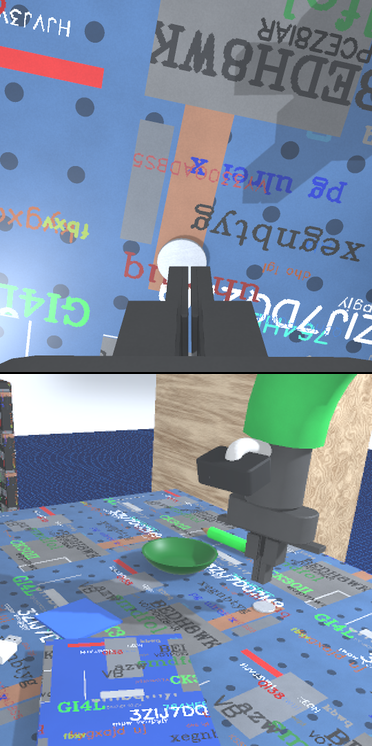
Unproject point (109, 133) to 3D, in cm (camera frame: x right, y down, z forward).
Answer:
(-3.4, -2.3, 14.7)

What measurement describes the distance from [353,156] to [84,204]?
4.91 inches

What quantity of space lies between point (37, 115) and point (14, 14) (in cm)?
4.1

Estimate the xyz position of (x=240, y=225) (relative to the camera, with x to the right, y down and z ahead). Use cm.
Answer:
(2.6, 1.9, 15.8)

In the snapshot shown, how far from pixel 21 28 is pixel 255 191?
122 mm

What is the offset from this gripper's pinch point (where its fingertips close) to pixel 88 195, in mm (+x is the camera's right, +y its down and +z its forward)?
(-47, -33, 27)

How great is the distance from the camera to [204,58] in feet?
0.457

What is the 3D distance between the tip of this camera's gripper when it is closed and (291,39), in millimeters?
107

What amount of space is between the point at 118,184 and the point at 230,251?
0.062 m

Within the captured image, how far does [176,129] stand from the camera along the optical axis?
147 millimetres

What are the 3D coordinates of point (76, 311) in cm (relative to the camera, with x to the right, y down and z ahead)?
(-5.6, 6.5, 17.0)

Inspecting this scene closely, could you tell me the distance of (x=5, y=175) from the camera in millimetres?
152

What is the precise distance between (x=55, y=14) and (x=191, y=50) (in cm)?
5.7

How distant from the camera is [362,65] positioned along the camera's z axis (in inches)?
5.51

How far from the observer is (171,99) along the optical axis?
14.4cm

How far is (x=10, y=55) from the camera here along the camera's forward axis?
0.457 feet

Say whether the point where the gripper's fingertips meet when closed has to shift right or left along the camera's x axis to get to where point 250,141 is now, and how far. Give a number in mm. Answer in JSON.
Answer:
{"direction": "right", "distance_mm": 27}

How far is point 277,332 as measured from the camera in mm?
173

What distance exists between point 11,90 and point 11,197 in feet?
0.160

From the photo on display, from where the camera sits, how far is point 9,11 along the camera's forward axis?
5.32 inches

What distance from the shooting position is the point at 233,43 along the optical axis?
138mm
